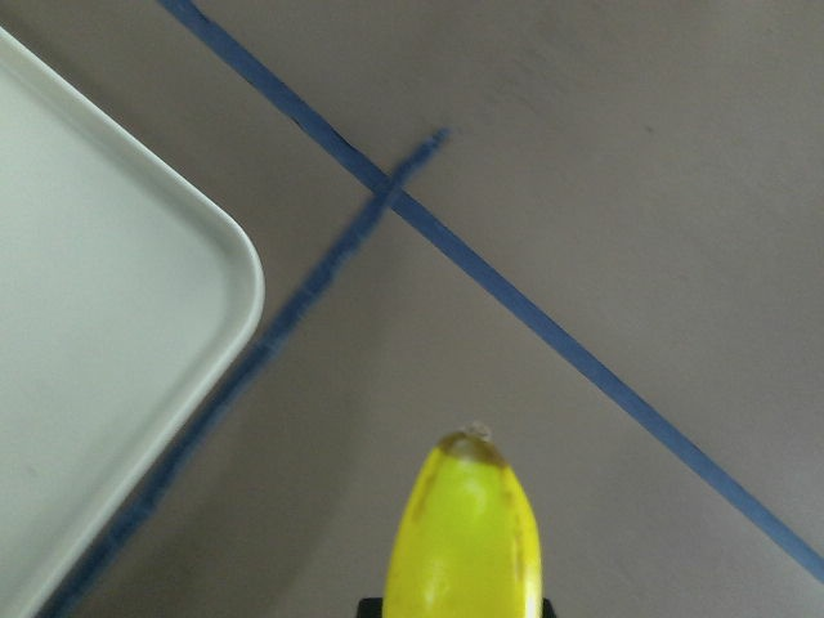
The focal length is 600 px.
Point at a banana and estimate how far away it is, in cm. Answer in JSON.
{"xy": [465, 560], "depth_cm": 13.9}
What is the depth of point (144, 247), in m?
0.24
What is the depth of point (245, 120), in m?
0.25
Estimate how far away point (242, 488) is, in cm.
24.5
